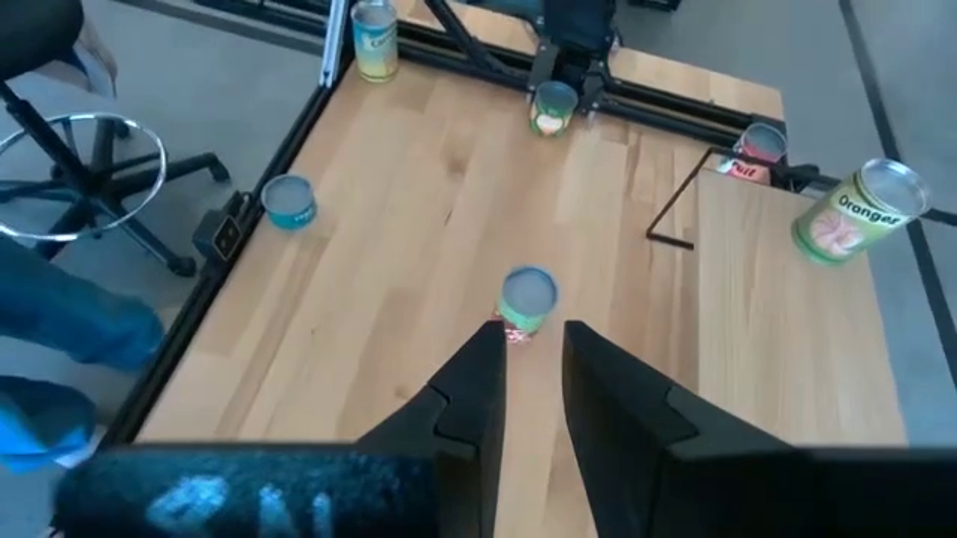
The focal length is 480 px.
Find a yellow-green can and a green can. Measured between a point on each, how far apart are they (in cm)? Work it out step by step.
Yellow-green can: at (383, 51), depth ≈ 73.7 cm
Green can: at (878, 199), depth ≈ 44.6 cm
Gap across the image ≈ 58.3 cm
Depth gap = 73.7 − 44.6 = 29.1 cm
Straight-line distance = √(gap across the image² + depth gap²) = √(58.3² + 29.1²) = 65.2 cm
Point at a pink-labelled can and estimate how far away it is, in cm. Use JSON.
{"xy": [763, 142], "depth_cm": 72.4}
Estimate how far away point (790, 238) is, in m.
0.533
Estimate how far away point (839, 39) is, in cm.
251.7
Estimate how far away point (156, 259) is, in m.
1.449
